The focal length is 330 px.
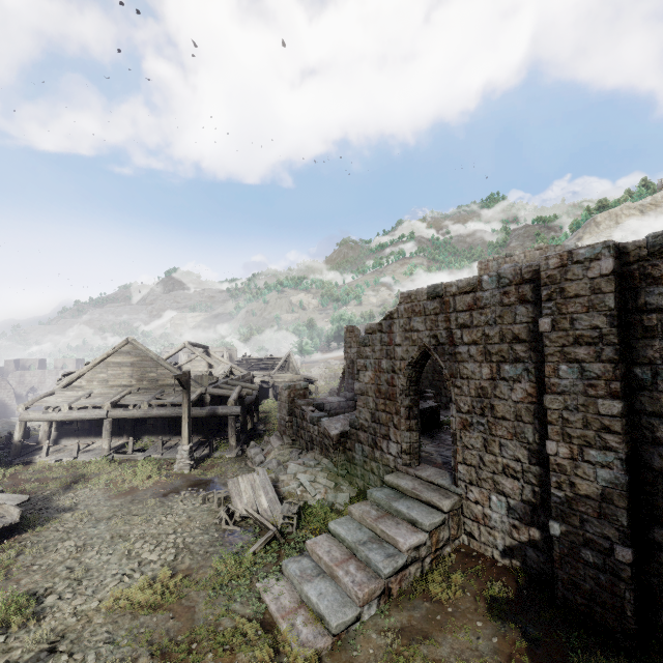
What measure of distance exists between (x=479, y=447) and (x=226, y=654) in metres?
7.21

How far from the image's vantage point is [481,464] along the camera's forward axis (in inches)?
347

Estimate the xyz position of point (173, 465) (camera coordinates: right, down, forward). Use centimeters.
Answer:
(-800, 679, 1678)

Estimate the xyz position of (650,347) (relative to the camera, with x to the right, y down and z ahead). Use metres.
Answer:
(5.84, 0.29, 6.07)

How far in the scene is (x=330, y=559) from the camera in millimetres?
8312

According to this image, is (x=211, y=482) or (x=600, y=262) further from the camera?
(x=211, y=482)

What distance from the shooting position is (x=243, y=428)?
20.6 meters

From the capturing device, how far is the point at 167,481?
47.9 ft

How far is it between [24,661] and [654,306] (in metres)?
13.5

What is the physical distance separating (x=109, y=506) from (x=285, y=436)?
26.0ft

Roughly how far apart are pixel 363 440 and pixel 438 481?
3.64m

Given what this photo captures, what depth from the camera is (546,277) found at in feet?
23.7

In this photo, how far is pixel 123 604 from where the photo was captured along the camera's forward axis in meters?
7.51

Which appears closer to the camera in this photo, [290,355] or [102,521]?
[102,521]

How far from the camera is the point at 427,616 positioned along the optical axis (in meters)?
7.12

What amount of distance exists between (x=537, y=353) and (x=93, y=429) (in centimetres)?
2318

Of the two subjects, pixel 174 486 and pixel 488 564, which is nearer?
pixel 488 564

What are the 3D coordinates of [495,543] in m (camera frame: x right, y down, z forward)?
(4.18, 5.39, 8.43)

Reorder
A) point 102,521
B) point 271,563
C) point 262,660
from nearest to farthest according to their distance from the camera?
point 262,660, point 271,563, point 102,521

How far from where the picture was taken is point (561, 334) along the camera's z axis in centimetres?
696

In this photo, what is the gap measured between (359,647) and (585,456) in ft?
19.4

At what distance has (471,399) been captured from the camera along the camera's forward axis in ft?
29.8

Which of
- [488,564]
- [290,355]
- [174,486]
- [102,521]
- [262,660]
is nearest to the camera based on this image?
[262,660]
